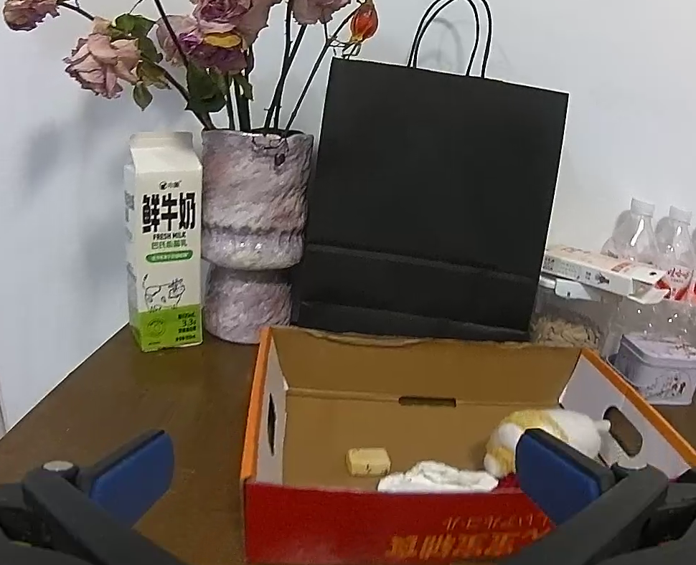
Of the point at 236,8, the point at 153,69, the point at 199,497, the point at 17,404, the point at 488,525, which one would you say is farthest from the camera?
the point at 17,404

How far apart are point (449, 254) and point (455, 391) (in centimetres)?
14.5

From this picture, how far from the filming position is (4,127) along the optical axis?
0.671 m

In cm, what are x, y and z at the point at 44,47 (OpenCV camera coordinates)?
(-43.8, -34.5, 63.3)

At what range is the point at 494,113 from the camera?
517 millimetres

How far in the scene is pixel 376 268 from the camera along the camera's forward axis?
0.573 meters

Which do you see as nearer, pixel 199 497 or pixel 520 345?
pixel 199 497

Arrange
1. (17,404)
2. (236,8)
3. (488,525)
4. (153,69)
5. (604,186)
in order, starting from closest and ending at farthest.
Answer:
(488,525)
(236,8)
(153,69)
(604,186)
(17,404)

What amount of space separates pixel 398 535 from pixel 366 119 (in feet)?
1.314

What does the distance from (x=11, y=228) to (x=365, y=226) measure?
0.564m

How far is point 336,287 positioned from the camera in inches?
22.96

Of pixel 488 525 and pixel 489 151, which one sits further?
pixel 489 151

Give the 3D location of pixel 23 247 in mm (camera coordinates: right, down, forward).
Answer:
(-505, -58, 725)

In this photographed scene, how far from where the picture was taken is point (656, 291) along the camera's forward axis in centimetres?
51.7

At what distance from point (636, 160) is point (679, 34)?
0.193 meters

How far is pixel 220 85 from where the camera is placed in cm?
52.6

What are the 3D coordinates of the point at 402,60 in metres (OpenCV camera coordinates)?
(0.066, -0.270, 0.610)

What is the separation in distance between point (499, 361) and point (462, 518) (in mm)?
246

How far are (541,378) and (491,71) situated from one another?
36.8cm

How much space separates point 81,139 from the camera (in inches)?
26.37

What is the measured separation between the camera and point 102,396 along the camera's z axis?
463mm

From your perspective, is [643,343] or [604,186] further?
[604,186]

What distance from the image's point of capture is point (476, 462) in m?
0.432
